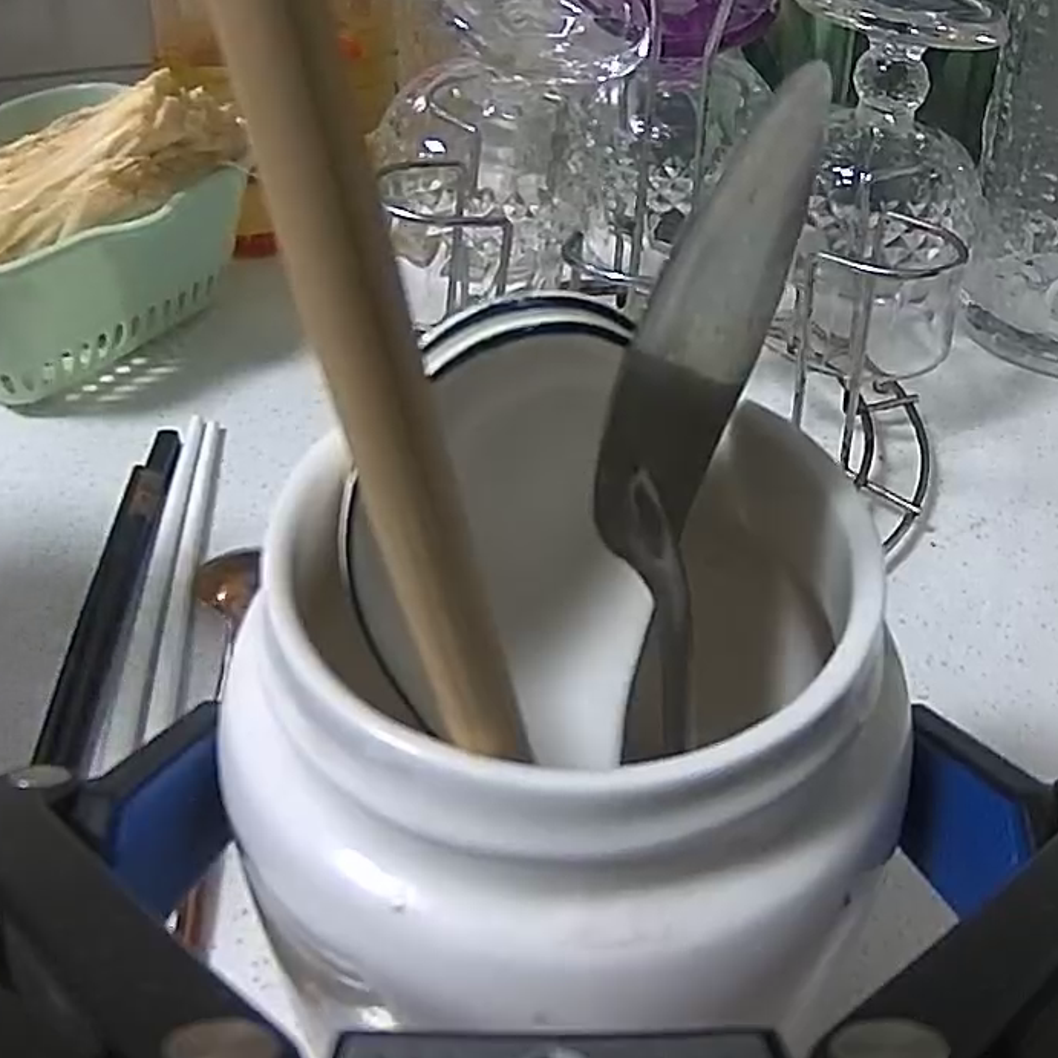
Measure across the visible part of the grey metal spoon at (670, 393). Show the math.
Real size ~ 1.1 cm
Opposite edges: (616, 381), (737, 408)
Apparent size = sqrt((737 - 616)**2 + (408 - 381)**2) = 124 px
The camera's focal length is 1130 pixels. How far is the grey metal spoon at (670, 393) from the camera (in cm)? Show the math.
Depth = focal length * real size / apparent size = 1130 * 1.1 / 124 = 10.0 cm
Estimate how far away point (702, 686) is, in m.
0.107
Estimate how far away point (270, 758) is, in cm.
9.6
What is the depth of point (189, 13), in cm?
38.1
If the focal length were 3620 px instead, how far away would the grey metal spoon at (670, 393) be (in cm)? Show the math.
Depth = focal length * real size / apparent size = 3620 * 1.1 / 124 = 32.1 cm
